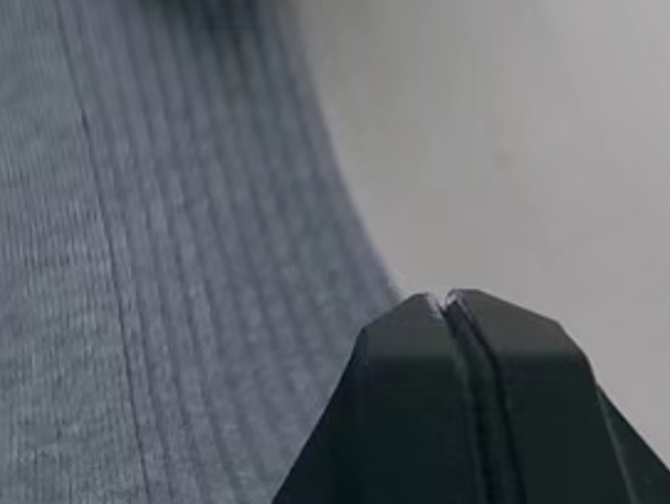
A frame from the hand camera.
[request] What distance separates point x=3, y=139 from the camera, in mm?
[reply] 149 millimeters
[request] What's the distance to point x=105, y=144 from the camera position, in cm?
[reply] 14.7 centimeters
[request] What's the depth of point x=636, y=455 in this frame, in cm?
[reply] 6.7 centimeters
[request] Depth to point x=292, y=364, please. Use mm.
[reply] 120 millimeters
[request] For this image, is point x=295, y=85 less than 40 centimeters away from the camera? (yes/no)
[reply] yes
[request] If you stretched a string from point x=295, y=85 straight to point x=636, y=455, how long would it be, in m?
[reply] 0.102 meters
